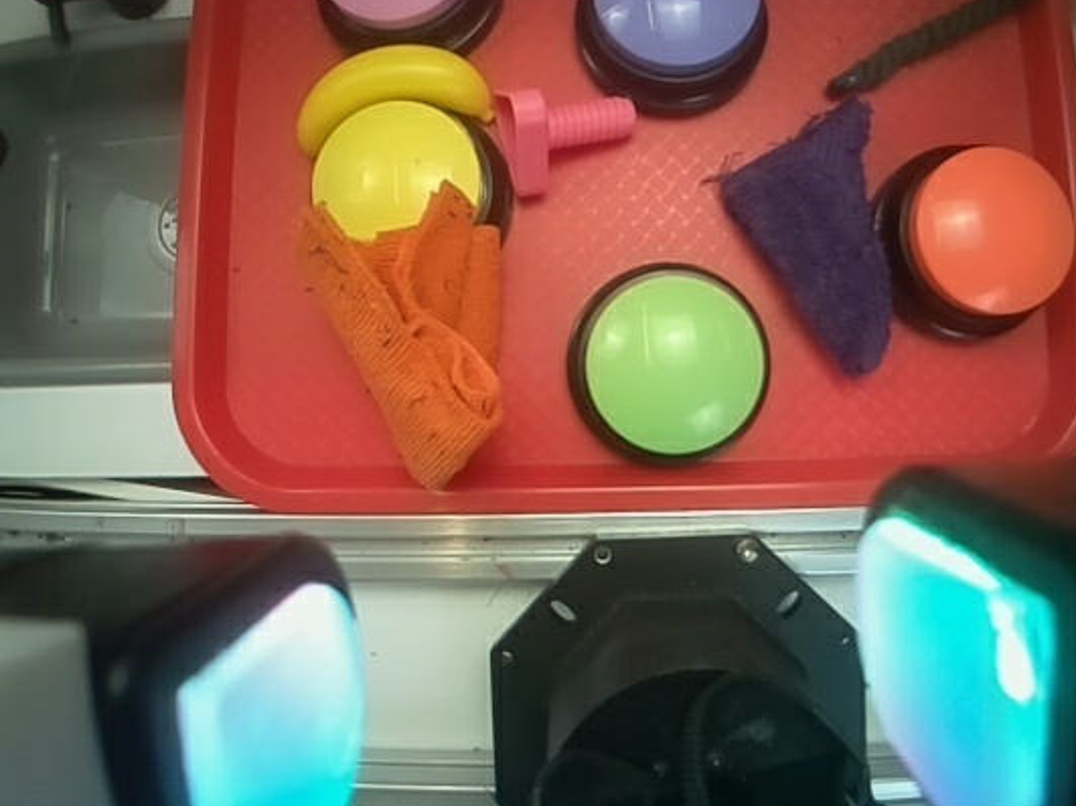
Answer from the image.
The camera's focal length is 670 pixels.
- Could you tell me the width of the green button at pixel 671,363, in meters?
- About 0.083 m.
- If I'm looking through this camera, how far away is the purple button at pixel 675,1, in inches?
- It's 10.9 in away.
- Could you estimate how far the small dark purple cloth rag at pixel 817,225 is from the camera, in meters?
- Close to 0.282 m.
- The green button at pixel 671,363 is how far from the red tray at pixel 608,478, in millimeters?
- roughly 62 mm
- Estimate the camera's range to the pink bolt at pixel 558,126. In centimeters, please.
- Somewhere near 28.7 cm.
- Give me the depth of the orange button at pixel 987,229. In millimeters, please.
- 269 mm or so.
